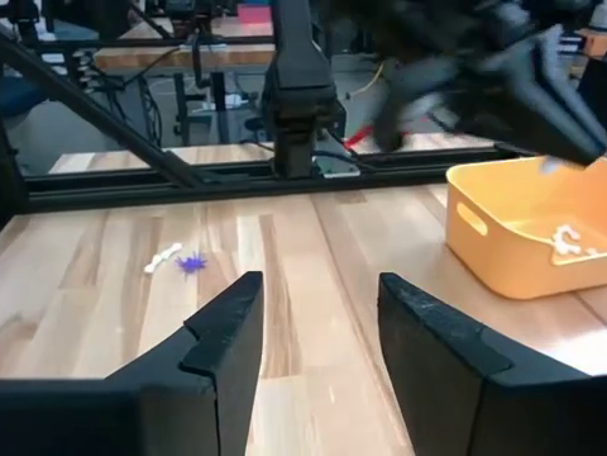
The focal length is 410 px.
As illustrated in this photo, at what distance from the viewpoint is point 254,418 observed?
0.922 feet

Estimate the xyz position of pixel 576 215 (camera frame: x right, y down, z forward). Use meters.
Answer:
(0.324, -0.014, 0.496)

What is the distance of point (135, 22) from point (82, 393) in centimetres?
175.6

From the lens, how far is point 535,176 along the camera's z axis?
47.4 centimetres

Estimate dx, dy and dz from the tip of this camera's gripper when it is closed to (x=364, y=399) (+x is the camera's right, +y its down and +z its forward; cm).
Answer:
(3.7, 10.5, 18.6)

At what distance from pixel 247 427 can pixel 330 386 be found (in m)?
0.234

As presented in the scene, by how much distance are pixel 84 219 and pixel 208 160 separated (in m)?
0.212

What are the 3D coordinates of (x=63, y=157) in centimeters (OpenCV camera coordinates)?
(-38.8, -11.4, 64.5)

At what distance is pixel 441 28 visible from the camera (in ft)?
0.809

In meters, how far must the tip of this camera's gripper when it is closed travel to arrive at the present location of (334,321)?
0.260

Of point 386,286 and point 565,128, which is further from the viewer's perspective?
point 565,128

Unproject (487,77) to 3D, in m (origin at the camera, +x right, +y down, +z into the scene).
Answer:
(0.103, -0.084, 0.232)

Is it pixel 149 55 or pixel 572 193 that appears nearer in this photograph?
pixel 572 193

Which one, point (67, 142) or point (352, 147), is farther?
point (67, 142)

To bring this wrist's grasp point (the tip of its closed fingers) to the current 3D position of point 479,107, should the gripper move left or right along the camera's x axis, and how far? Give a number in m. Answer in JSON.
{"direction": "right", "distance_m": 0.100}

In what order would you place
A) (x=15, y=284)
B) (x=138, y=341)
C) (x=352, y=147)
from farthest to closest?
1. (x=352, y=147)
2. (x=15, y=284)
3. (x=138, y=341)

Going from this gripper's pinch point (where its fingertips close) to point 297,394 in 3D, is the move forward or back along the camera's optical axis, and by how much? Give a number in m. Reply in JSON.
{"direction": "forward", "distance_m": 0.189}

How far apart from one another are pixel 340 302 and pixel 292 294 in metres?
0.045

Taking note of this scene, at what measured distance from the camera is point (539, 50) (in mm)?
243

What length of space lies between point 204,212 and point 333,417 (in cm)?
30.9

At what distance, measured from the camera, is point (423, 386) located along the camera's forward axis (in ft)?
0.264

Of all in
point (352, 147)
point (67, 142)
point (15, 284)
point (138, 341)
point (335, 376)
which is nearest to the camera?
point (335, 376)

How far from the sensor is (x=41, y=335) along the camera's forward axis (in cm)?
33.7

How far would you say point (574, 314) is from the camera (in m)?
0.372

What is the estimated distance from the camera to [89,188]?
536mm

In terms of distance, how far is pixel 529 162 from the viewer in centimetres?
46.4

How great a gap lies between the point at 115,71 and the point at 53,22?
0.302 metres
